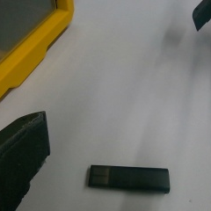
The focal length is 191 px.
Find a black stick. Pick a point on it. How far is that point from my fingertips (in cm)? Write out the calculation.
Where the fingertips would meet: pixel (142, 116), depth: about 11.2 cm
Black stick: pixel (128, 178), depth: about 14.3 cm
Ahead = object depth - fingertip depth = 14.3 - 11.2 = 3.1 cm
Right of the fingertips: about -0.7 cm
Down from the fingertips: about 4.9 cm
Straight-line distance = sqrt(ahead^2 + right^2 + down^2) = sqrt(3.1^2 + (-0.7)^2 + 4.9^2) = 5.8 cm
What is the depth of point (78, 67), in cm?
21.8
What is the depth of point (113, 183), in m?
0.14
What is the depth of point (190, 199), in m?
0.15
